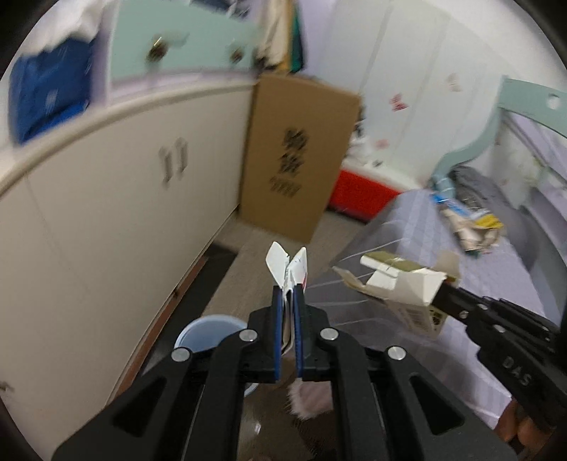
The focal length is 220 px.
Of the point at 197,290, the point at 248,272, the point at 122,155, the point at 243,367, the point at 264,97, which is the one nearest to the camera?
the point at 243,367

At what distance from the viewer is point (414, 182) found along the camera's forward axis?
141.1cm

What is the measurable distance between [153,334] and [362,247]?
2.682ft

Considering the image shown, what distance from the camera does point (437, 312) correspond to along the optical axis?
12.3 centimetres

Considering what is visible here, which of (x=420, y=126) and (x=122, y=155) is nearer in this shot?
(x=122, y=155)

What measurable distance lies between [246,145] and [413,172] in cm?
129.4

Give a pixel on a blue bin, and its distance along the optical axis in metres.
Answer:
(202, 332), 0.580 metres

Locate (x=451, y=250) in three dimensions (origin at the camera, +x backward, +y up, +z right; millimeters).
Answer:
(-270, -21, 262)

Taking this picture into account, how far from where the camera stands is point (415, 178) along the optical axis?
1.48 meters

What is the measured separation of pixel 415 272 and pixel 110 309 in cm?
65.3

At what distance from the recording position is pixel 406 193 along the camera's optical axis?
14.81 inches

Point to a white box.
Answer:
(288,264)

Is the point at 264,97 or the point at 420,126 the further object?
the point at 420,126

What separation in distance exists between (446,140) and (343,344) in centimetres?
181.7

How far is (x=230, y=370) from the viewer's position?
61 millimetres

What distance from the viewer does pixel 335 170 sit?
94.1 centimetres

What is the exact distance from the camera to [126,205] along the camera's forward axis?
1.351ft

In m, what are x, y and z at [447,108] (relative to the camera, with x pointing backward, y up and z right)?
(-1.042, 0.936, 1.185)

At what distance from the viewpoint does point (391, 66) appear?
3.323 feet
